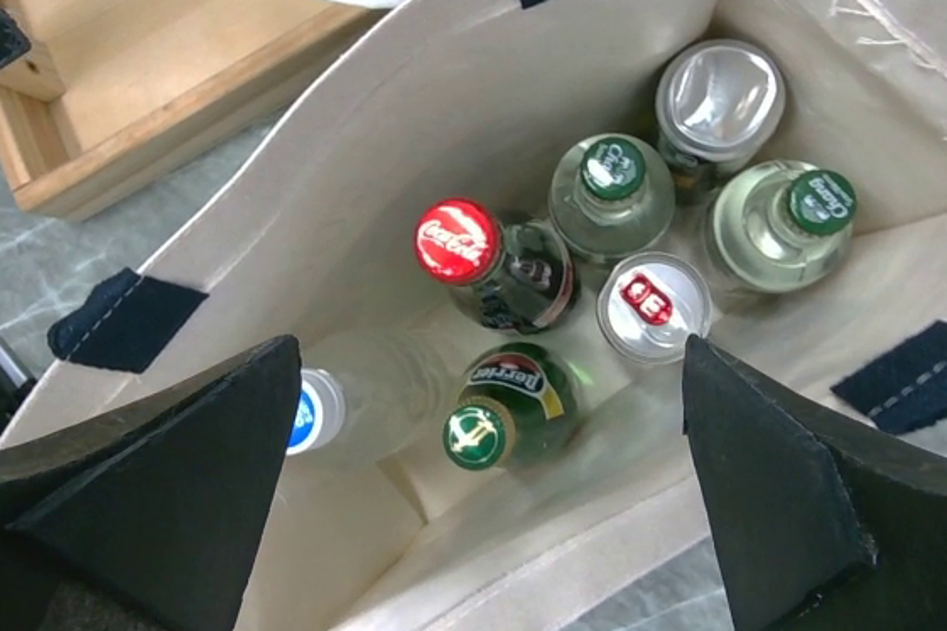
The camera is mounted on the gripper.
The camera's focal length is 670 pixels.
With pixel rows counted downward from the top edge, which has the larger row number, the red cap located at <458, 237> or the green bottle located at <522, 385>?

the green bottle

If you had to point to where the canvas bag located at <887, 102> isn't, would you point right or left of centre?

left

